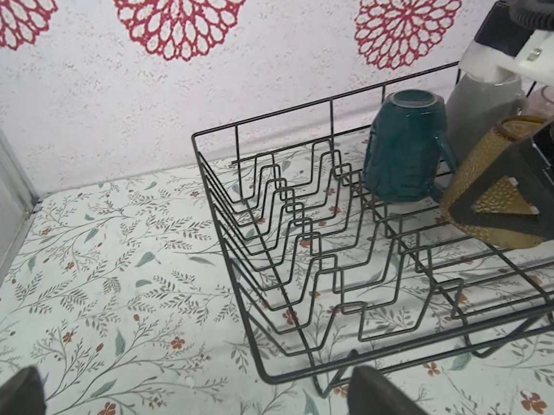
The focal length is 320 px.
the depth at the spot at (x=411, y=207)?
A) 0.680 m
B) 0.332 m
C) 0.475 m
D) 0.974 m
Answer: C
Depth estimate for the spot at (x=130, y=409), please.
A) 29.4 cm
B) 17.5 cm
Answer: A
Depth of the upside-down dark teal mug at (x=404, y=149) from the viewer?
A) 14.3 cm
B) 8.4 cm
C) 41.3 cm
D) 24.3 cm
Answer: C
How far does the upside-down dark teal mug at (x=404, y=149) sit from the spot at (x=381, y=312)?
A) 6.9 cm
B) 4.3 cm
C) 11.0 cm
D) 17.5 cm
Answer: D
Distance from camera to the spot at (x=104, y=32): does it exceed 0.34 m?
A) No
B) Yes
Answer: B
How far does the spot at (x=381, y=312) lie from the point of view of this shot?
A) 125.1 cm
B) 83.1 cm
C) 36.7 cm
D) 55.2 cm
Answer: C
